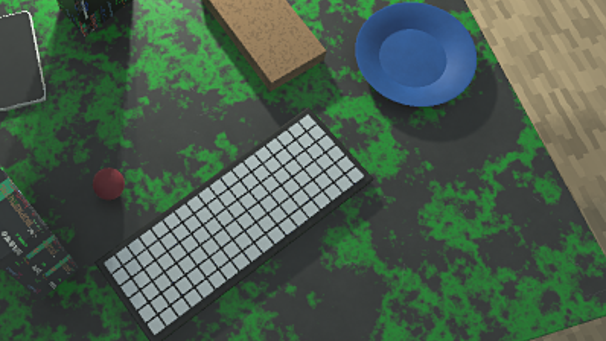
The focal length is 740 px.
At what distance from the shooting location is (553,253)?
1016 millimetres

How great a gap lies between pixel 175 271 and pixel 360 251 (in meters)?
0.24

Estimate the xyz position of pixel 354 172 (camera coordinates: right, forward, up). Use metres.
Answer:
(0.063, 1.003, -0.002)

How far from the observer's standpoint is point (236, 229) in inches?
37.74

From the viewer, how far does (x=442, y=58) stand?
3.574ft

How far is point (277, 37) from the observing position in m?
1.04

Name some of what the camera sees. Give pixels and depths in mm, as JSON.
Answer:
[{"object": "plate", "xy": [416, 54], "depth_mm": 1088}, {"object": "phone", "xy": [14, 61], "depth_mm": 1009}, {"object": "keyboard", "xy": [232, 226], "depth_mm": 959}]

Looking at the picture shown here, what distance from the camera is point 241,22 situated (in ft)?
3.44

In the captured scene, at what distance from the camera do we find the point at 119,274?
920mm

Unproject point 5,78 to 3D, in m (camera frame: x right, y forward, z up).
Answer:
(-0.424, 0.999, 0.131)

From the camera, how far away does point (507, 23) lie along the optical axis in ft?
6.08

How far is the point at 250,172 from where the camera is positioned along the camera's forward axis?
989 millimetres

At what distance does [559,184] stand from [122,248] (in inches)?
22.56
